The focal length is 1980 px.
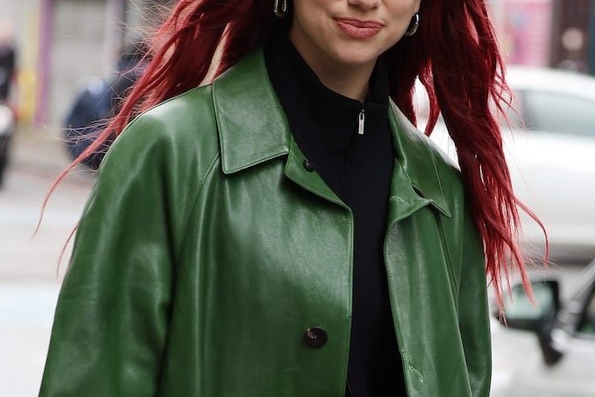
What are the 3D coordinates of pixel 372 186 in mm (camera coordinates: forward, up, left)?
(2878, 18, -110)

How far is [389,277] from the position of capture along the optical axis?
2809mm

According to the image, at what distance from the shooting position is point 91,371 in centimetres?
268

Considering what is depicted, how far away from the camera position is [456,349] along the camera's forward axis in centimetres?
292

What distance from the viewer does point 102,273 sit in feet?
8.87

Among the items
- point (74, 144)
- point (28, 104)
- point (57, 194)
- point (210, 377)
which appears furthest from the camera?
point (28, 104)

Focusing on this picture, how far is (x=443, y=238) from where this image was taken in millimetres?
2975

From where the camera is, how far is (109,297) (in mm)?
2704

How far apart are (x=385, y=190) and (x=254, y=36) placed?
1.05 feet

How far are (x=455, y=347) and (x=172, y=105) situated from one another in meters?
0.55

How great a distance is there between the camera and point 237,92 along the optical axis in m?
2.84

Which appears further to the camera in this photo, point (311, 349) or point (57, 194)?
point (57, 194)

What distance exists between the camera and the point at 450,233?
3.00 meters

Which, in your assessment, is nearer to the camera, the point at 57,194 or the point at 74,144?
the point at 74,144

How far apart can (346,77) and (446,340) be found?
412mm

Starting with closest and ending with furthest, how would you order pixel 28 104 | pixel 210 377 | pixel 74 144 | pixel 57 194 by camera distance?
pixel 210 377 → pixel 74 144 → pixel 57 194 → pixel 28 104

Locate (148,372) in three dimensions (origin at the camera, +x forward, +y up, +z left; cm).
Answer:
(268, -23, 20)

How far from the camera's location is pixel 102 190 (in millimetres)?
2711

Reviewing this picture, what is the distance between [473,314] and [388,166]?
31cm

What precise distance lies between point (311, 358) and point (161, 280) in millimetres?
230

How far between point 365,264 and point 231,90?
32 centimetres

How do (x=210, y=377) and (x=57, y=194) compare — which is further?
(x=57, y=194)

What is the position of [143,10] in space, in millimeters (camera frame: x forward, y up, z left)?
(4261, 405, 332)
